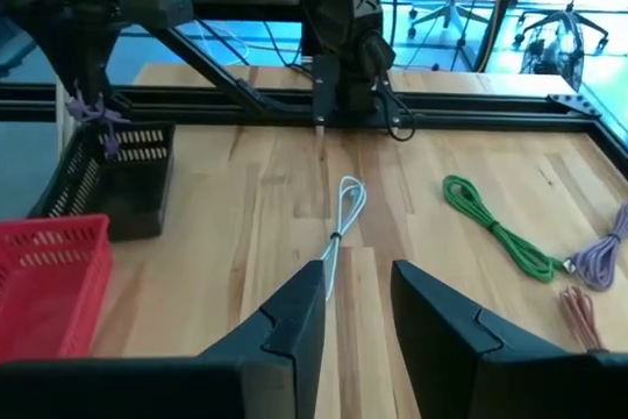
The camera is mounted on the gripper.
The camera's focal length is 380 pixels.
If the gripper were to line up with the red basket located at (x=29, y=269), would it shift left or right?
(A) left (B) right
A
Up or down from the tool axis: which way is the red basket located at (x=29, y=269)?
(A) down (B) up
A
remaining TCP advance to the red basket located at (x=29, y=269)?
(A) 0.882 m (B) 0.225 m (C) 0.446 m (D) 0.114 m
B
